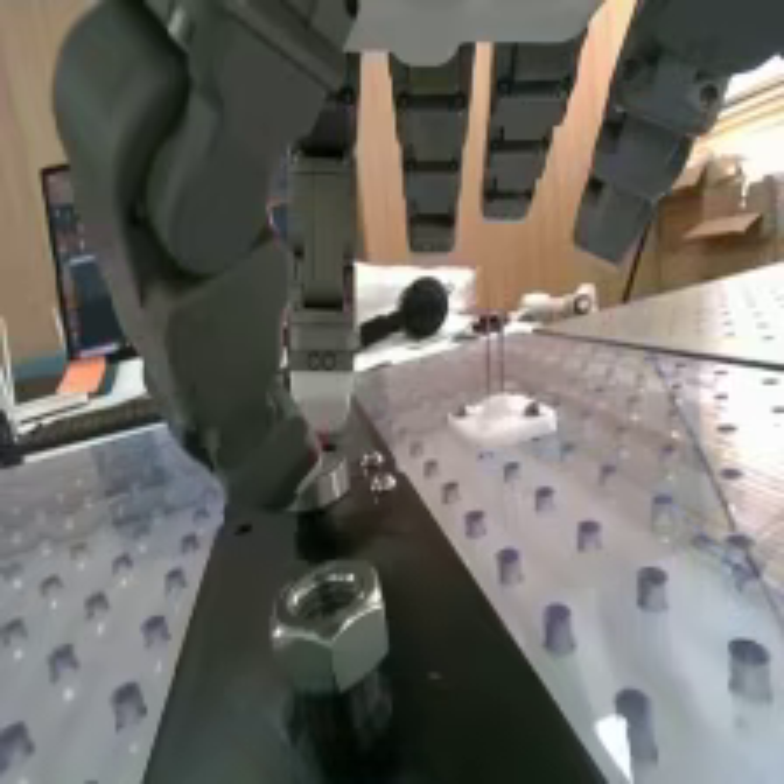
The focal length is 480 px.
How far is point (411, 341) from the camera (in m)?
1.021
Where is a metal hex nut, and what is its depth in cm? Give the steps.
Position in the image: (327, 624)
Edge pixels: (274, 626), (383, 626)
Apparent span = 383 − 274 = 109 px
Physical span ≈ 1.8 cm
Distance = focal length × physical span ÷ apparent span = 480 × 1.8 ÷ 109 = 7.9 cm
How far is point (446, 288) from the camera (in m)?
1.055
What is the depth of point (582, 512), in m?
0.143
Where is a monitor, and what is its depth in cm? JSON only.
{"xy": [92, 323], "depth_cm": 97.5}
